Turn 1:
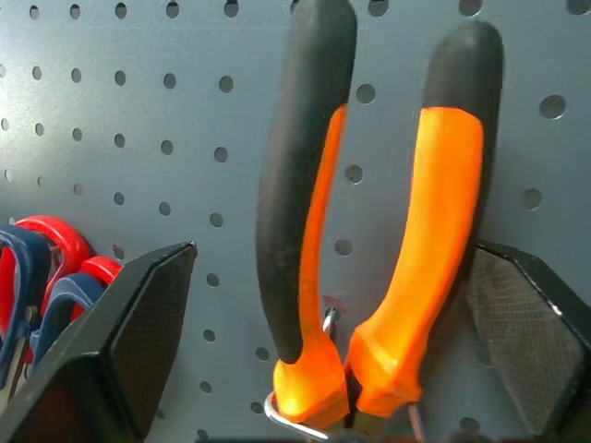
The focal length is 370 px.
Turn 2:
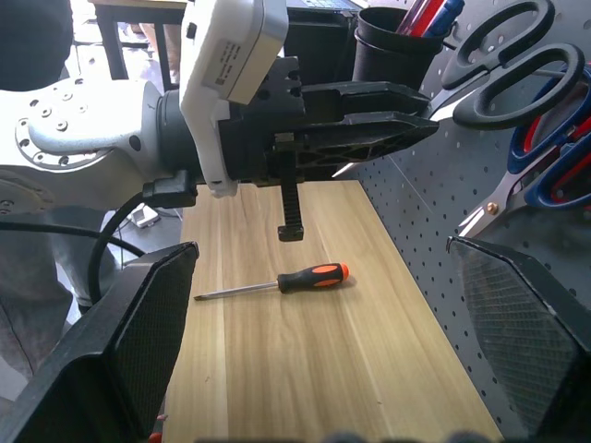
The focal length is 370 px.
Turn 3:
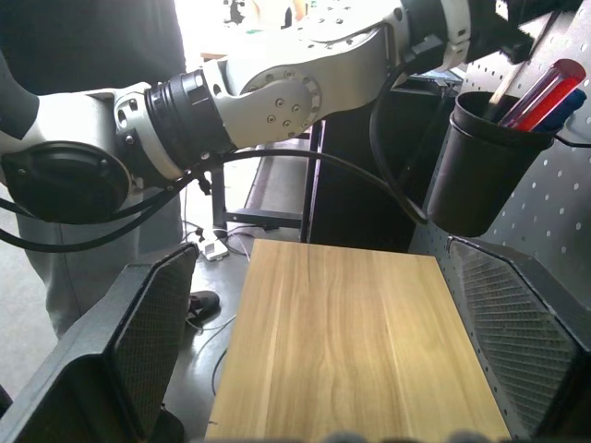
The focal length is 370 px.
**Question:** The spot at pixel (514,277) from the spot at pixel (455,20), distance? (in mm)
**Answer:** 182 millimetres

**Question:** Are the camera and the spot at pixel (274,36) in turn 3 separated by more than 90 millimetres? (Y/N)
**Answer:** Y

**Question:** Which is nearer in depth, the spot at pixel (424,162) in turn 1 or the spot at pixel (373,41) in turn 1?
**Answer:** the spot at pixel (424,162) in turn 1

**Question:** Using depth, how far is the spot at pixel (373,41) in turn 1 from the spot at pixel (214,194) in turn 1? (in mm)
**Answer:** 76 millimetres

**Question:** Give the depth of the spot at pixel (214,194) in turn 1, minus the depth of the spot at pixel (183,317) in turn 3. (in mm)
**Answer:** 46 millimetres

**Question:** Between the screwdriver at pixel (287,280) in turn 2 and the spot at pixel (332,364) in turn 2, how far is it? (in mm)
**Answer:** 104 millimetres

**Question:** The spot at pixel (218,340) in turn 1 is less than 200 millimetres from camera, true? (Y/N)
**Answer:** Y

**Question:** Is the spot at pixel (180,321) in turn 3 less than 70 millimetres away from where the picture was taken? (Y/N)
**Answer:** N

